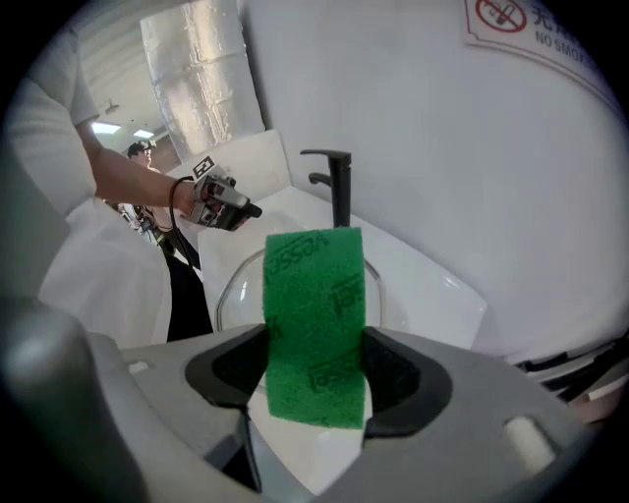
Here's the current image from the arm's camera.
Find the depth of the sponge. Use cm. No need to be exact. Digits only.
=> 10
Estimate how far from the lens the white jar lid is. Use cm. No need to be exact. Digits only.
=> no white jar lid in this image
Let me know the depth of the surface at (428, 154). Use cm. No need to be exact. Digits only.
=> 18
